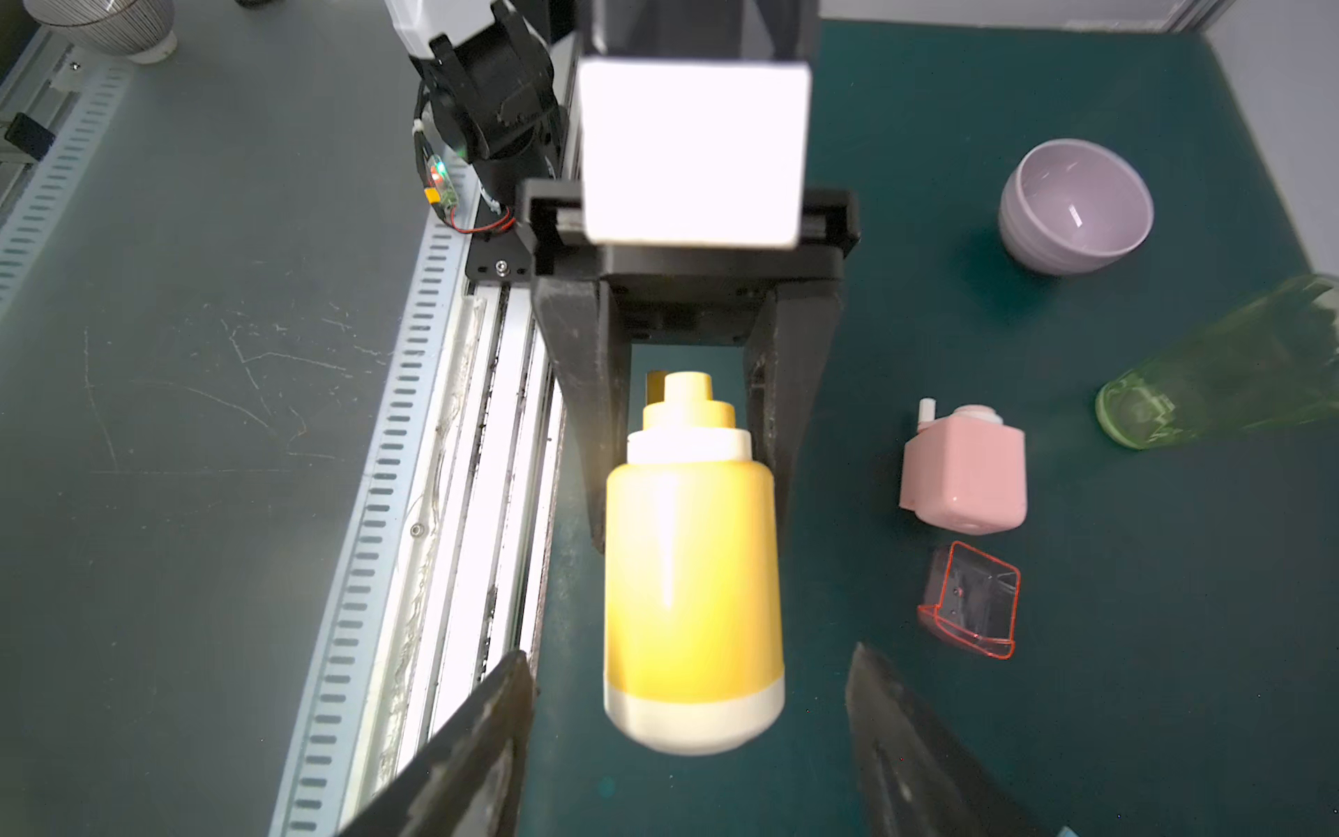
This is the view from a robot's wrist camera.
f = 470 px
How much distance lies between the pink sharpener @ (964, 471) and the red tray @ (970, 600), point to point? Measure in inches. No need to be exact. 4 in
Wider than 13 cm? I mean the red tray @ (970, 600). no
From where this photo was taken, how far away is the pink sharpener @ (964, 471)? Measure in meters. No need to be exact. 0.32 m
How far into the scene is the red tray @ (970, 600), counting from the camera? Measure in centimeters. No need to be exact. 36 cm
